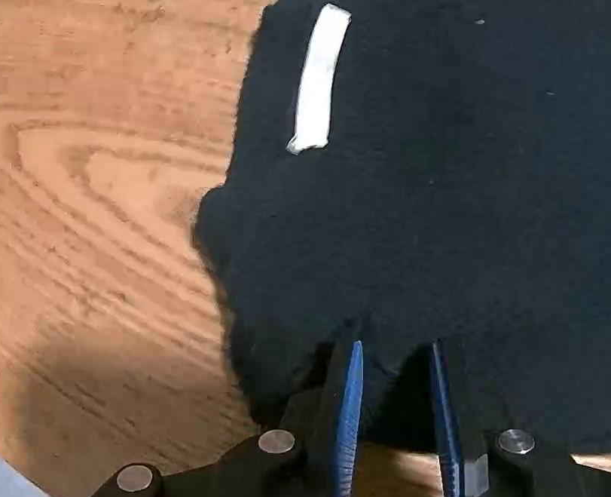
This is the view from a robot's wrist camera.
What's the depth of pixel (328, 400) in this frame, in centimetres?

9.2

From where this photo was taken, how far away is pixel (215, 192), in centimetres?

13.9

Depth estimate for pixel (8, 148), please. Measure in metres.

0.165

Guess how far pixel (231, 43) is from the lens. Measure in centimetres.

15.4

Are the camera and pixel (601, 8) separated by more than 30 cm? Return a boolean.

False

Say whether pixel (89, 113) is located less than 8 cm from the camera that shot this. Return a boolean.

False

